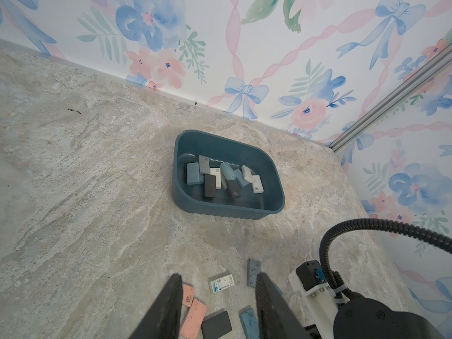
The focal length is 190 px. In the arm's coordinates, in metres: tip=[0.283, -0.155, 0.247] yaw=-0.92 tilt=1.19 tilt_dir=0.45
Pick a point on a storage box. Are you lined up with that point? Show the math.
Storage box: at (228, 212)
Where the gripper would land if lowered vertically: (147, 315)
Gap right in the image ≈ 0.109 m
Gap up in the image ≈ 0.150 m
Image right, in the arm's axes = (cos(yaw), sin(yaw)) = (cos(-0.92), sin(-0.92)) = (0.606, -0.796)
Image up, in the arm's axes = (-sin(yaw), cos(yaw)) = (0.796, 0.606)
Move = gap right * image right + gap up * image up = 0.109 * (0.606, -0.796) + 0.150 * (0.796, 0.606) = (0.185, 0.004) m
Target = tip + move = (0.283, -0.155) + (0.185, 0.004) = (0.468, -0.151) m
Distance to move = sqrt(0.185^2 + 0.004^2) = 0.185 m
Lined up (within 0.02 m)? 0.185 >= 0.02, so no
